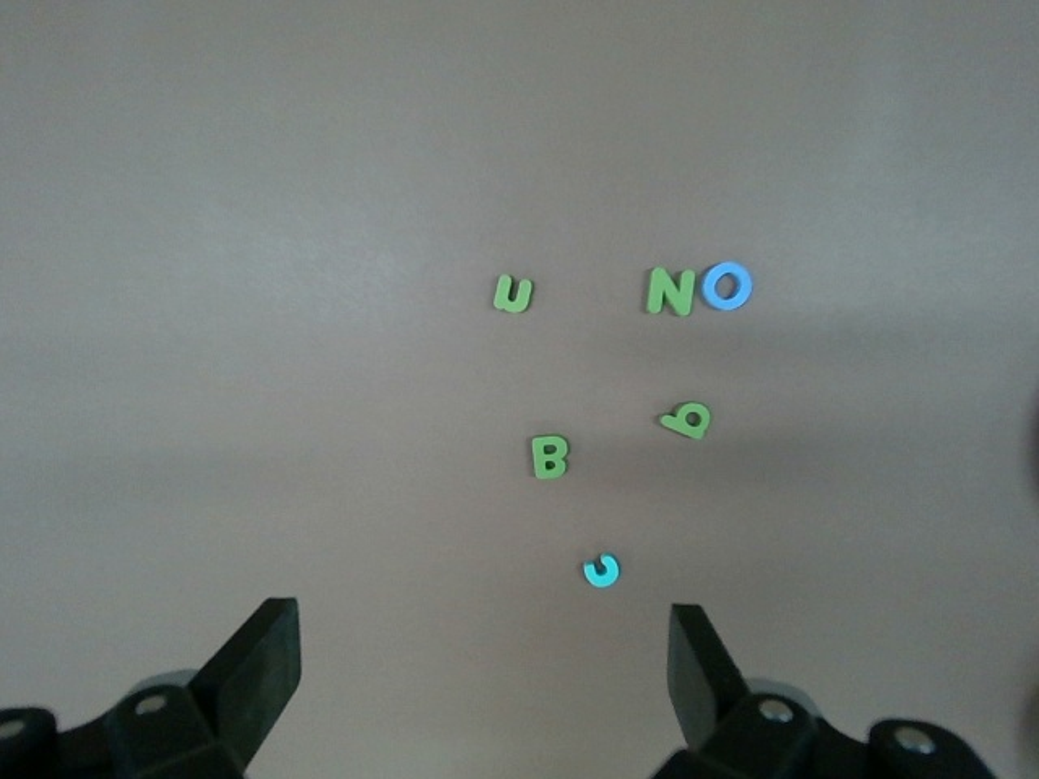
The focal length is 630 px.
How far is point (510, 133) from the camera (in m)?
0.435
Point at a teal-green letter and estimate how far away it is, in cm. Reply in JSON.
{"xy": [507, 301], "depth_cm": 44.6}
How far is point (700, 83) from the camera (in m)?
0.429
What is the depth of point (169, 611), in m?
0.488
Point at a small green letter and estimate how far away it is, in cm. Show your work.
Location: (549, 450)
Edges: (550, 435), (550, 477)
Apparent size = 477 - 435 = 42 px
True size: about 3.1 cm
Distance = focal length * true size / apparent size = 630 * 3.1 / 42 = 46.5 cm
